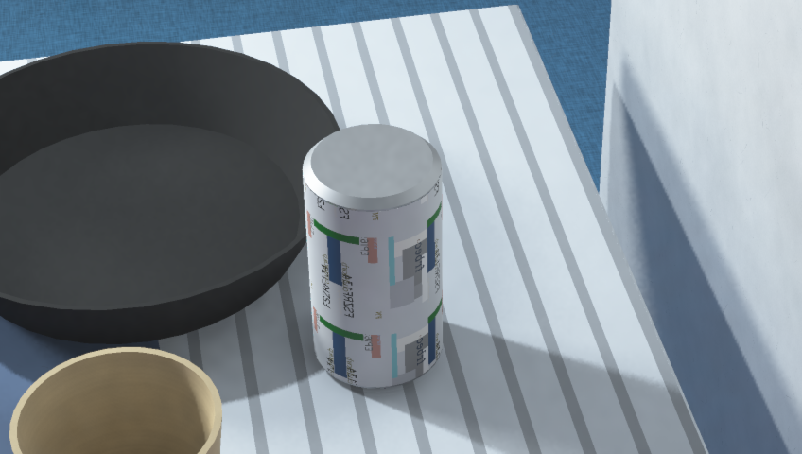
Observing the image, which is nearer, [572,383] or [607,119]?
[572,383]

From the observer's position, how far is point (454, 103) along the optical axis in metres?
1.110

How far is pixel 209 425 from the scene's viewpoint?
775 millimetres

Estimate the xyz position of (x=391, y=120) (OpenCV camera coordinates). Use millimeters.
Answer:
(-6, -64, 1097)

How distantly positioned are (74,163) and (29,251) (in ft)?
0.264

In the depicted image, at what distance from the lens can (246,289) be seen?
940mm

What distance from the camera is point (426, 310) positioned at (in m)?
0.895

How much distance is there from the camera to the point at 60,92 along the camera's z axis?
3.535 ft

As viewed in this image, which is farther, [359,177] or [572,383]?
[572,383]

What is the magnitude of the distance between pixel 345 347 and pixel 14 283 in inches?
7.83

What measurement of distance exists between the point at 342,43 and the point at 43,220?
0.243m

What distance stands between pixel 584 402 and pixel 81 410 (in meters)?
0.257

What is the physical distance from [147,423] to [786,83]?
35.5 cm

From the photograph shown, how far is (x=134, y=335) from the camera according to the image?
93.8 cm

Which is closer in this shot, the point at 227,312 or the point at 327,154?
the point at 327,154

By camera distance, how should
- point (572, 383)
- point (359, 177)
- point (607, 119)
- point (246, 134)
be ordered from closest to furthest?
point (359, 177)
point (572, 383)
point (246, 134)
point (607, 119)

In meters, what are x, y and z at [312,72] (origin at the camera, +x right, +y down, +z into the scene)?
(-0.055, -0.096, 1.138)

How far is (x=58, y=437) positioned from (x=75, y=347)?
162 millimetres

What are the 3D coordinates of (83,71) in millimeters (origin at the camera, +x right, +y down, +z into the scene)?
(-188, -92, 1081)

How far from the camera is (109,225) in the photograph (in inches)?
40.05

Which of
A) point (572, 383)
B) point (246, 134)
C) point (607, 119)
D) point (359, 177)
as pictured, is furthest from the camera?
point (607, 119)

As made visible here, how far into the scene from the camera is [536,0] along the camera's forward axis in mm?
2646

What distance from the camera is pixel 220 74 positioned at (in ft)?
3.538
